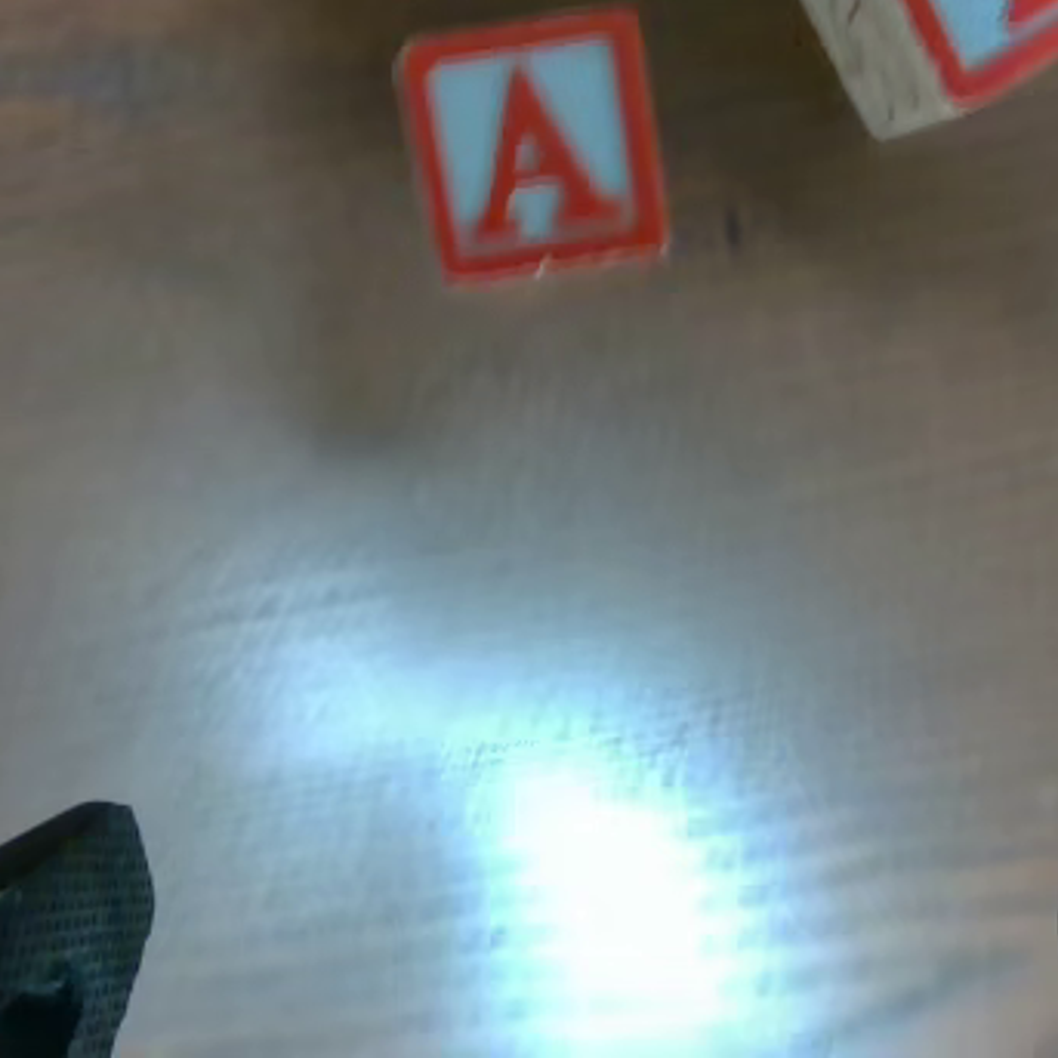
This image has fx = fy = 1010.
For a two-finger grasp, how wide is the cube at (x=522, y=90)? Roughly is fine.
3 cm.

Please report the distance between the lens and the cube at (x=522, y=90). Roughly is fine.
12 cm.

